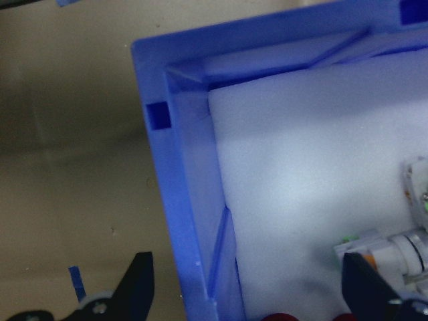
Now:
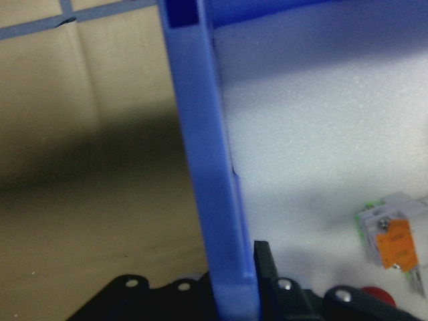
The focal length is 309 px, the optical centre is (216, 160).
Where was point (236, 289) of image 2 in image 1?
out of view
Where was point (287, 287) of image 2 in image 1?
moved
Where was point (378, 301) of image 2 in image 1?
on the gripper
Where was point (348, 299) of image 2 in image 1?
on the gripper
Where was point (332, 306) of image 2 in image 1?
on the gripper
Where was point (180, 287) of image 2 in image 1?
on the gripper
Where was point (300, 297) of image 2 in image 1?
on the gripper
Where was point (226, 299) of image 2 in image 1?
out of view
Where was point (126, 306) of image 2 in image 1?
on the gripper
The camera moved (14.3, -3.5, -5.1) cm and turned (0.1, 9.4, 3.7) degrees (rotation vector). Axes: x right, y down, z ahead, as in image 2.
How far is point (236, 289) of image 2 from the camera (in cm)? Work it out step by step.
In image 1: out of view, so can't triangulate
Estimated depth ≈ 11.0 cm
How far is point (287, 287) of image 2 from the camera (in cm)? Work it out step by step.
In image 1: it moved, so can't triangulate
Estimated depth ≈ 11.1 cm
